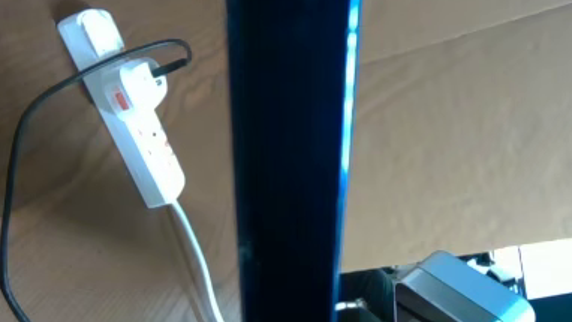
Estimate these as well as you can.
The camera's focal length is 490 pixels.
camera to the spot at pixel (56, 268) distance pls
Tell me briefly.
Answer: Maybe 389 millimetres.
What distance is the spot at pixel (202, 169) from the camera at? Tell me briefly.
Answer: 660 millimetres from the camera.
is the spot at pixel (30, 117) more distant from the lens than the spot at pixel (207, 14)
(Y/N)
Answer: N
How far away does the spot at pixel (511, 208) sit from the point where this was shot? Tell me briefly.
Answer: 866 millimetres or so.
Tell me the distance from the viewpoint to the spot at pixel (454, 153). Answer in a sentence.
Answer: It's about 854 millimetres away.
